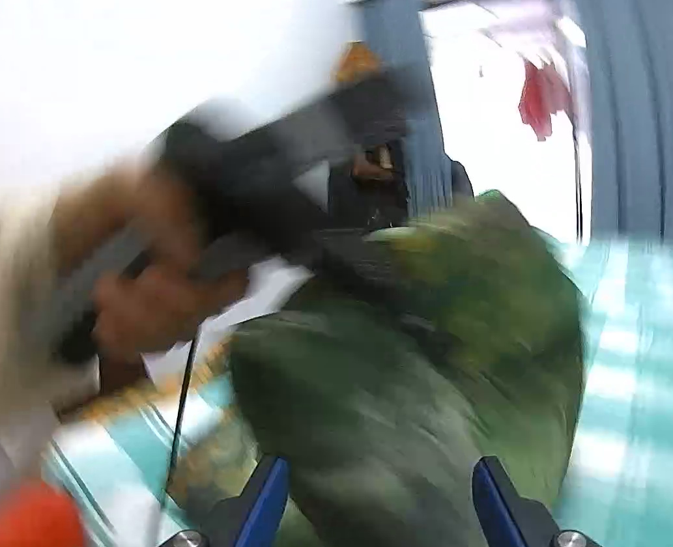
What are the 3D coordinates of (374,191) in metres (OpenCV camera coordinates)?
(0.221, -0.497, 2.371)

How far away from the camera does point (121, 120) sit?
1.58m

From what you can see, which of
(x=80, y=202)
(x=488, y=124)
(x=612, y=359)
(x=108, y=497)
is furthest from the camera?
(x=488, y=124)

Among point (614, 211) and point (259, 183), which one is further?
point (614, 211)

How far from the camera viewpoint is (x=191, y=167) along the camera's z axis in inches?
5.78

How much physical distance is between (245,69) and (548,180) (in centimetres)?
198.8

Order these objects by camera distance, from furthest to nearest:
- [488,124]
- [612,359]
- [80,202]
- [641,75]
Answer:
[488,124] → [641,75] → [612,359] → [80,202]

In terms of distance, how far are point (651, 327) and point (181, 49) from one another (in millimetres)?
2206

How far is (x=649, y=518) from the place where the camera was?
207 mm

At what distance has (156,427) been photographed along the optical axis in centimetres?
48.5

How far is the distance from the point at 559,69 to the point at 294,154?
2.65 metres

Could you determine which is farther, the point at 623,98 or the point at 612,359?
the point at 623,98

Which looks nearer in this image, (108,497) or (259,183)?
(259,183)

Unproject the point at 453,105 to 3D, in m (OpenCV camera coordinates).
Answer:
(0.791, -1.242, 2.614)

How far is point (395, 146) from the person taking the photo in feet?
7.73

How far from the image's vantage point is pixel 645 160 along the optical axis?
1.63m

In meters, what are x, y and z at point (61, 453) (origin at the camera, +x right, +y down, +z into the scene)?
(-0.378, 0.211, 0.399)

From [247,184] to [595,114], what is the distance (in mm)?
2330

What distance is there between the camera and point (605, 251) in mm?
1089

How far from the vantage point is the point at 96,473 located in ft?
1.19

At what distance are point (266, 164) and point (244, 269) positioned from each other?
0.04 metres

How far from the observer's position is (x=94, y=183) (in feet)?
0.46
